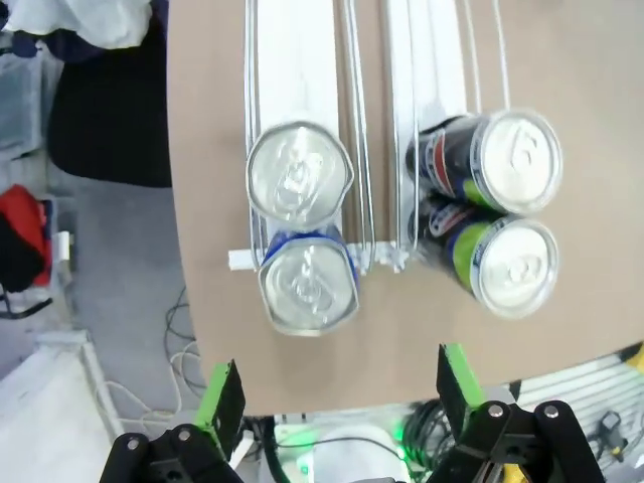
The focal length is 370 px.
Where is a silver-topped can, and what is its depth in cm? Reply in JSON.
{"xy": [298, 165], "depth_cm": 16.4}
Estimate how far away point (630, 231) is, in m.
0.337
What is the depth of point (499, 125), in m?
0.164
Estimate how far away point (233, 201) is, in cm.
30.7
